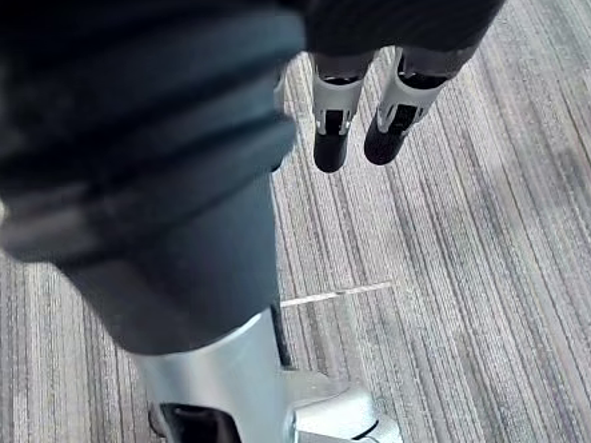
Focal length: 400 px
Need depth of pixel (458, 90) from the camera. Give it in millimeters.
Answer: Roughly 629mm.
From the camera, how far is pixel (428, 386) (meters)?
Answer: Roughly 0.487m.
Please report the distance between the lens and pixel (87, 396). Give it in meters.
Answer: Roughly 0.473m.
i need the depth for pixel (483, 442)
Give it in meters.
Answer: Roughly 0.464m.
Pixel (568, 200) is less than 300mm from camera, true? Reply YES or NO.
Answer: NO.
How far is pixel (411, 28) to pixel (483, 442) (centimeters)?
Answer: Roughly 51.8cm.
